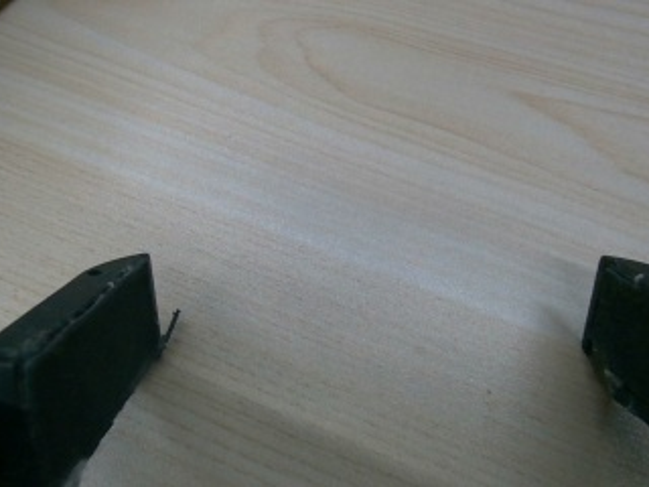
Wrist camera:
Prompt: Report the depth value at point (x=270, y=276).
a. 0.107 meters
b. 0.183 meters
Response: a

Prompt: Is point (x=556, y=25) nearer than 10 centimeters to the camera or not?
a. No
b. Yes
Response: a

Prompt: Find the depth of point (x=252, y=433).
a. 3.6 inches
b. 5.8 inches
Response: a

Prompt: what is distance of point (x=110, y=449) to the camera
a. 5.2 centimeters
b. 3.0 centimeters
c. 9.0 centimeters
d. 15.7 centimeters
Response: c

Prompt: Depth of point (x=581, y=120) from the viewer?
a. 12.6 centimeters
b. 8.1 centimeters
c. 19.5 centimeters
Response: a

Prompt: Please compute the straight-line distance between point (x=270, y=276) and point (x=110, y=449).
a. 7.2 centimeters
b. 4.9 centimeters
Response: b

